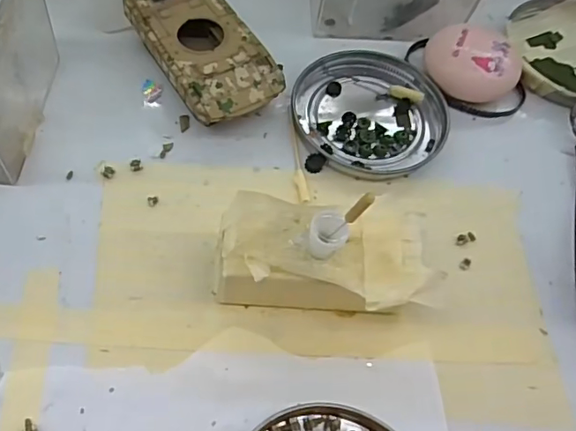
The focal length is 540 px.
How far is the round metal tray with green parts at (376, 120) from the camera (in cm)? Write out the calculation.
Edge pixels: (289, 112), (448, 112)
True size ≈ 8.4 cm
Apparent size = 448 - 289 = 159 px
Distance from the camera = focal length × true size / apparent size = 540 × 8.4 / 159 = 28.5 cm
